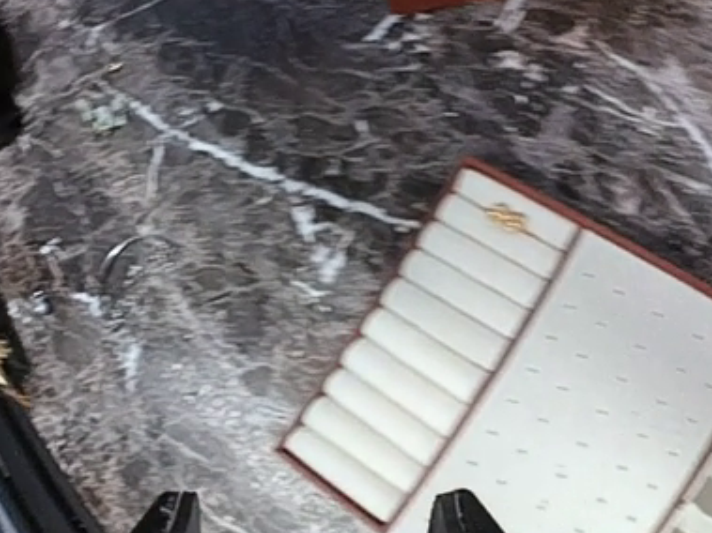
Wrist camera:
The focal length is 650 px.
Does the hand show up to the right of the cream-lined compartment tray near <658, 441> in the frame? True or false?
False
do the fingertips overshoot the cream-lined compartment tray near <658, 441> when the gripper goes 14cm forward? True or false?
True
